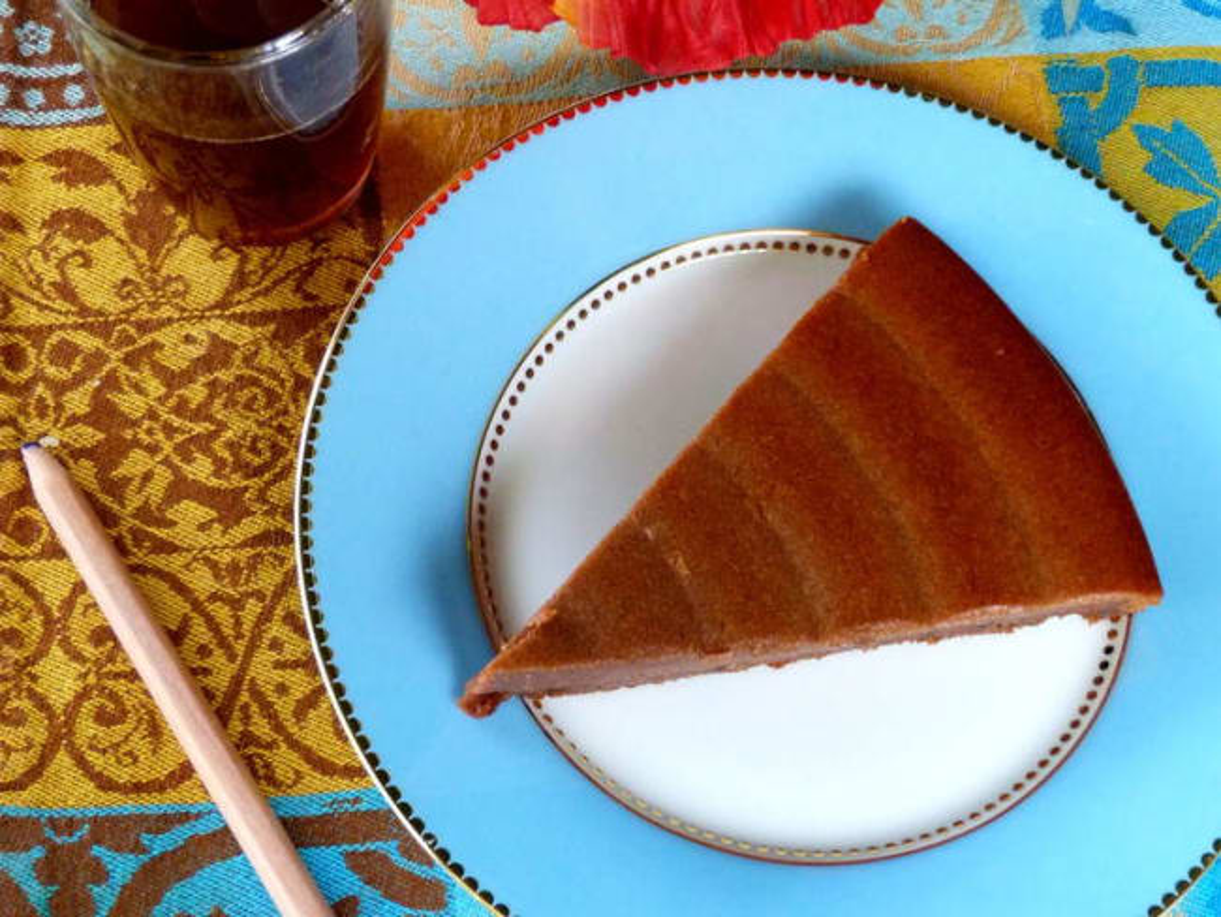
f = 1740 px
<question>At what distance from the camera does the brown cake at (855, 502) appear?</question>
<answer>11.7 inches</answer>
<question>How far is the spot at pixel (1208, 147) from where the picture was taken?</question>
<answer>13.3 inches</answer>
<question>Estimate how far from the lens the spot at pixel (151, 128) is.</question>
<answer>11.8 inches</answer>
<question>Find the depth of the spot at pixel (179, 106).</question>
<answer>11.5 inches</answer>
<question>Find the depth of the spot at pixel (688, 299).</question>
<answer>12.9 inches</answer>
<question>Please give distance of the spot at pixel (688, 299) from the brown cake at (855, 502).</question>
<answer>2.2 inches</answer>
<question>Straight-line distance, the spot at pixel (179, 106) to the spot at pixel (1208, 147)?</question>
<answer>7.6 inches</answer>
